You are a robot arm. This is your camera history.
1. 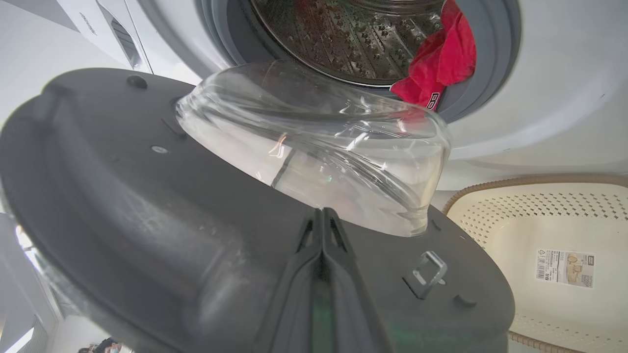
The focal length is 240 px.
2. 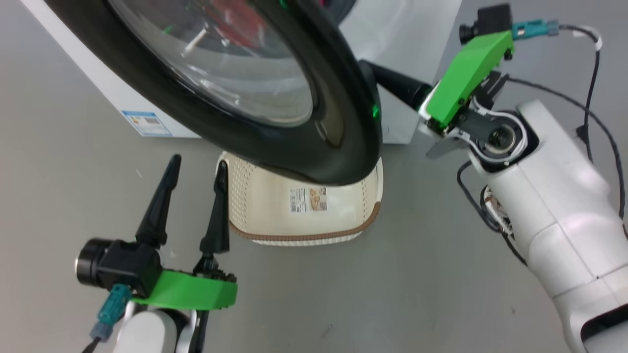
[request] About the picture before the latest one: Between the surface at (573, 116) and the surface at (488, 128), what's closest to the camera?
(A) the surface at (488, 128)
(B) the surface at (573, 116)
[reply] B
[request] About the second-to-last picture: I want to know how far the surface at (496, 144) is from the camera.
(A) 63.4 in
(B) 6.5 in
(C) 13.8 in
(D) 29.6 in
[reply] C
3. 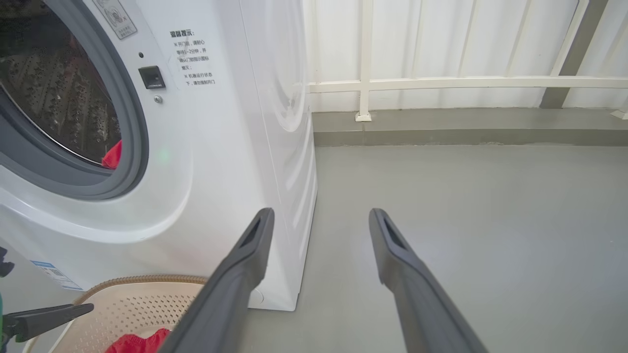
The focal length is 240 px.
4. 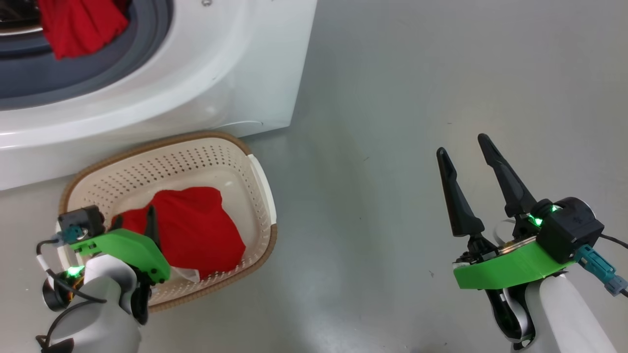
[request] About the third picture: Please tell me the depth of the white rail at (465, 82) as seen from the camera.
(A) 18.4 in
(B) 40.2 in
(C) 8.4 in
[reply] B
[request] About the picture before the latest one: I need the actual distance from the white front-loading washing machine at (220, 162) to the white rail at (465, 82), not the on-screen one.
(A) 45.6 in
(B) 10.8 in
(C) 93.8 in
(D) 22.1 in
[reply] A
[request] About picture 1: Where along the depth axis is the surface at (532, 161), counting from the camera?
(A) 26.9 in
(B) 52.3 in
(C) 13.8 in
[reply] C
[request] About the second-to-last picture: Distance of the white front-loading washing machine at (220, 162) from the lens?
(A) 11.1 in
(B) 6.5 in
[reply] A
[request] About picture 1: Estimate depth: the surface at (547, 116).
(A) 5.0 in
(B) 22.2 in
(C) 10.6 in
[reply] C
